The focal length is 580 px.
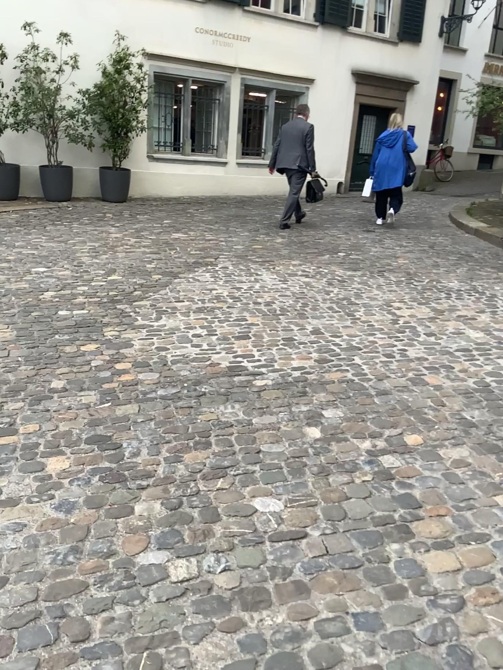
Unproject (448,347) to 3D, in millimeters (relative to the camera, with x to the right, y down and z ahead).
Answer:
(1289, 81, 3772)

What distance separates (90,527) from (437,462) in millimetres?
1424

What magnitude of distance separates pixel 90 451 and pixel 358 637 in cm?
134

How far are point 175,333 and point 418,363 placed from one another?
158 cm

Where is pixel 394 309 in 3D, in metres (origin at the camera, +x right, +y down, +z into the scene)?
(1.13, -0.20, 4.56)

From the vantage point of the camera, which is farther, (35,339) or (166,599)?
(35,339)

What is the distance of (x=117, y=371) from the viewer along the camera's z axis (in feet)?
10.6

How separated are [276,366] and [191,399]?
2.13 ft

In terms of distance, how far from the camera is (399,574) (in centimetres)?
184

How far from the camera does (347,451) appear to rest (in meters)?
2.53

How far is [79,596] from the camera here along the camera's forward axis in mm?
1712

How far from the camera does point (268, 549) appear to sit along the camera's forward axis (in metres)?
1.93

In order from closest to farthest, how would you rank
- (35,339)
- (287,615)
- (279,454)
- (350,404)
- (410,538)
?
(287,615), (410,538), (279,454), (350,404), (35,339)

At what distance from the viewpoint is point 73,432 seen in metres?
2.60

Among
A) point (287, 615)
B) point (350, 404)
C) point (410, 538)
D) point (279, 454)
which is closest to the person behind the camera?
point (287, 615)

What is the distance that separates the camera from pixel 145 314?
13.9 feet

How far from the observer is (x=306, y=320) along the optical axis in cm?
425

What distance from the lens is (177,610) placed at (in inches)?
65.9

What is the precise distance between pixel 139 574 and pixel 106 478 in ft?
1.80

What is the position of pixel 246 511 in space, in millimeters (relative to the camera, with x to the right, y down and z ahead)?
(-19, 644, 2117)

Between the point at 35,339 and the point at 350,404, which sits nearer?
the point at 350,404

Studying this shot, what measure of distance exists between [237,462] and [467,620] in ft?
3.45

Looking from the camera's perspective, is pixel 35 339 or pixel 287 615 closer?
pixel 287 615
